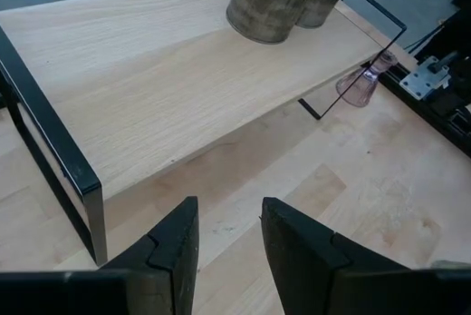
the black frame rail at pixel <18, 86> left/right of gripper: left
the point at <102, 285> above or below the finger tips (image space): below
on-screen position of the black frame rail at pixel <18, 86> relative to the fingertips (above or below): above
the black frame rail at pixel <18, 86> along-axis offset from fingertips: 8.1 cm
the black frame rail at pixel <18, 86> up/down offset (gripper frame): 3.4 cm up
